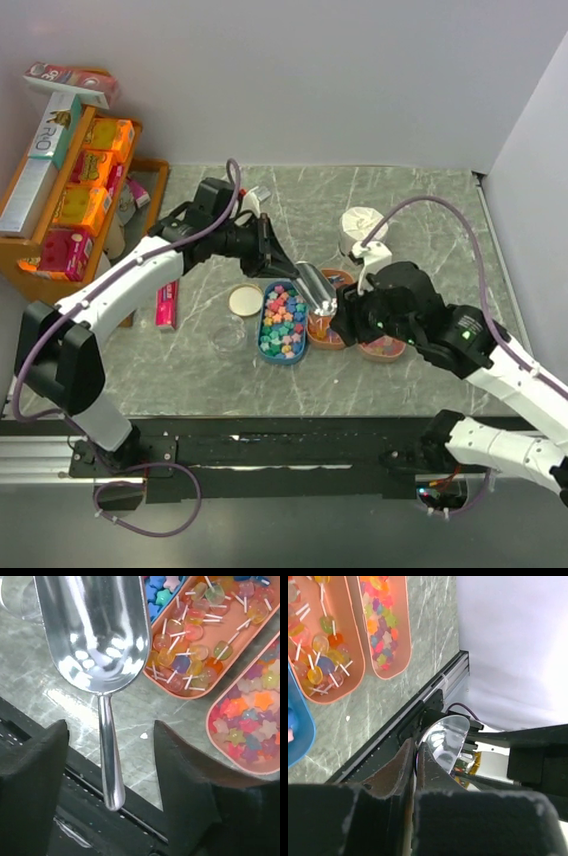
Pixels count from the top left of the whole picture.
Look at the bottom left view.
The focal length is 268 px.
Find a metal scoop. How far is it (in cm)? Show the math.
Pixel: (91, 608)
Endpoints: (60, 674), (146, 660)
Apparent size = √((146 − 60)² + (674 − 660)²) = 87 px
Real size ≈ 5.0 cm
Distance from the camera = focal length × real size / apparent size = 268 × 5.0 / 87 = 15.4 cm
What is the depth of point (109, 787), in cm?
14.5
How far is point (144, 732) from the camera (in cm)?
36.3
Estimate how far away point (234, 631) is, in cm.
33.4
